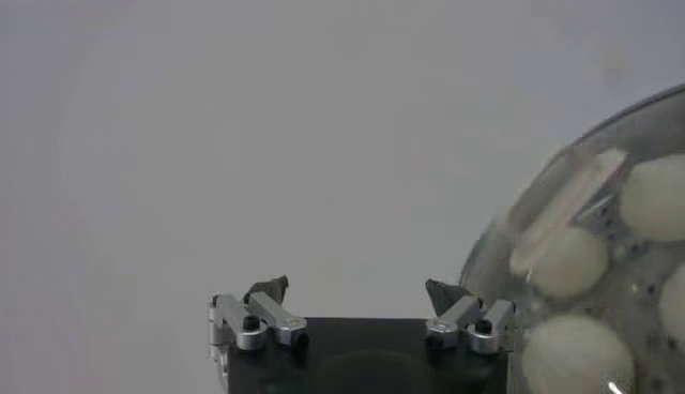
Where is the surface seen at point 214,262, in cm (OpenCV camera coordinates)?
(-19.6, 9.7, 53.1)

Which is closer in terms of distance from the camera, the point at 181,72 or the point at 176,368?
the point at 181,72

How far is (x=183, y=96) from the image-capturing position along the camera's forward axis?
0.509 m

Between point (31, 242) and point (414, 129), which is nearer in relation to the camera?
point (414, 129)

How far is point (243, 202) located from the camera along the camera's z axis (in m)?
0.521

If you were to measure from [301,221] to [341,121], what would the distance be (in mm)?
156

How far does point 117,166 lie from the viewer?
524mm

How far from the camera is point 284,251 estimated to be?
525mm

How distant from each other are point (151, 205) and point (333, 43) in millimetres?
359

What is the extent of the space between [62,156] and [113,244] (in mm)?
151

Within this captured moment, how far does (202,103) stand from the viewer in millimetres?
509

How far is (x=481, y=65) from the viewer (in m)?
0.488

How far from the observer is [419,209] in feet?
1.682

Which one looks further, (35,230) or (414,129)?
(35,230)

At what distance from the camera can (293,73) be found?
1.638ft

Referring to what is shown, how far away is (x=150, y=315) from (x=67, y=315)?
0.436 feet

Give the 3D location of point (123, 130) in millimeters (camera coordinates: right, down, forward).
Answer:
(-328, -101, 518)

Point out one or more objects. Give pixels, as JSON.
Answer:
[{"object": "covered steamer", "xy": [535, 205]}]
